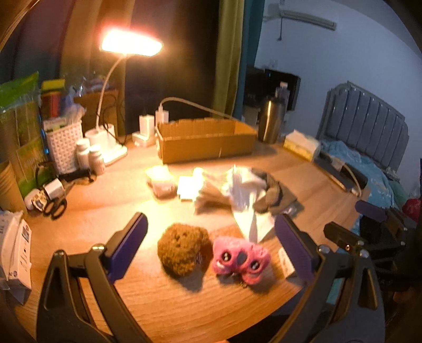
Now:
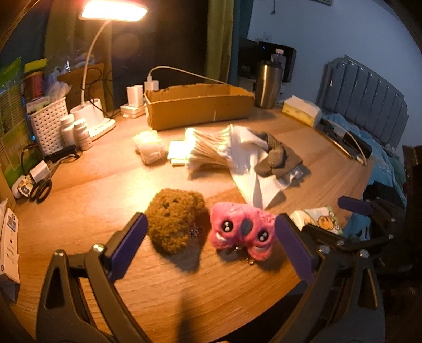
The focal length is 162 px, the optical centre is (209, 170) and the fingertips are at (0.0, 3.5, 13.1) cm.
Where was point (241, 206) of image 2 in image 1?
[239, 241]
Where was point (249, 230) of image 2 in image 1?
[244, 261]
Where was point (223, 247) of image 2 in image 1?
[222, 273]
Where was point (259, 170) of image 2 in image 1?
[257, 207]
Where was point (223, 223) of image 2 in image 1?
[223, 254]
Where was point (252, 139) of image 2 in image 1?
[252, 179]
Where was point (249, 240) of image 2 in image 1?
[243, 268]
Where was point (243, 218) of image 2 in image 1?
[239, 251]
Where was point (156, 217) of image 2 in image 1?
[169, 247]
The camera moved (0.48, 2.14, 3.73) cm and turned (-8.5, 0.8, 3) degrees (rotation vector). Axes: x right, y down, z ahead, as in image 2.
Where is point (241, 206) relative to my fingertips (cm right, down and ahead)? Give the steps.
Same point in image 1: (239, 241)
Lens distortion: small
With the camera's turn undone = (239, 241) rotated by (8.5, -0.8, -3) degrees = (238, 212)
Parallax in y = 212 - 206 = 6 px, too small to triangulate
Depth by eye ≈ 16.4 cm
Right of the camera = (x - centre x) * depth / focal length = (241 - 209) * 16.4 / 162 = 3.2 cm
Down from the camera = (y - centre y) * depth / focal length = (206 - 170) * 16.4 / 162 = 3.6 cm
From the fingertips = (right, down, depth) - fingertips = (3.2, 3.6, 16.4) - (0.0, 3.5, 13.1) = (3.2, 0.1, 3.3) cm
Between the fingers? no
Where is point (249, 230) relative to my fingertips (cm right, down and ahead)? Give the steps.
Same point in image 1: (244, 261)
Lens distortion: too large to triangulate
Depth by eye ≈ 14.4 cm
Right of the camera ≈ 3.8 cm
Down from the camera ≈ 5.8 cm
From the fingertips = (right, down, depth) - fingertips = (3.8, 5.8, 14.4) - (0.0, 3.5, 13.1) = (3.8, 2.3, 1.3) cm
Between the fingers? no
